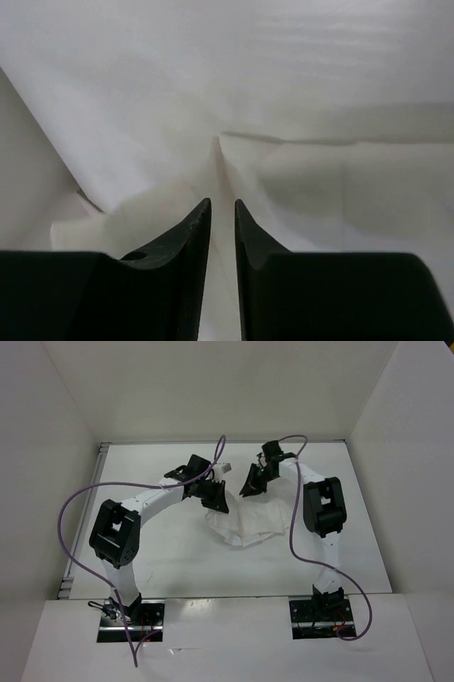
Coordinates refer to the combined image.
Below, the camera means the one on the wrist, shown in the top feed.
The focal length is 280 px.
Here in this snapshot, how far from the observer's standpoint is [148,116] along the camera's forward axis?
0.22 m

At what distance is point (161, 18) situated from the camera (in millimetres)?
141

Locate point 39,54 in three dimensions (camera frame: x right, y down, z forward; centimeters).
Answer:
(-20.8, -12.7, 29.6)

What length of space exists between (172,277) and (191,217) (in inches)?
2.18

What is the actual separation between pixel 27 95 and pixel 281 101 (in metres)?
0.51

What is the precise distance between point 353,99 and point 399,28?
2.7 centimetres

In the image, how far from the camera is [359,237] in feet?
0.46

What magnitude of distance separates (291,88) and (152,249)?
8.1 cm

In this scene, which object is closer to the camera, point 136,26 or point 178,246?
point 178,246

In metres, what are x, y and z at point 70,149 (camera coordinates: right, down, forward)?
(-0.286, -0.038, 0.485)

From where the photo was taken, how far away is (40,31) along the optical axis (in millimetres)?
256

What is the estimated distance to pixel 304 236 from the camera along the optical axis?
17.1cm

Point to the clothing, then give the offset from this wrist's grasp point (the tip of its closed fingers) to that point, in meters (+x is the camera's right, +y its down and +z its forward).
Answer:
[298, 177], offset (0.041, -0.015, -0.005)

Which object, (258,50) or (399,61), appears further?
(258,50)

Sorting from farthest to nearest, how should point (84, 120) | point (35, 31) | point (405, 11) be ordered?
point (84, 120) > point (35, 31) > point (405, 11)

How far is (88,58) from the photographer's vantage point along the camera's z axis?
0.23m

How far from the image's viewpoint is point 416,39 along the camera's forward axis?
0.253 feet

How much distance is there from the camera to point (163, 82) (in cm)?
17.5
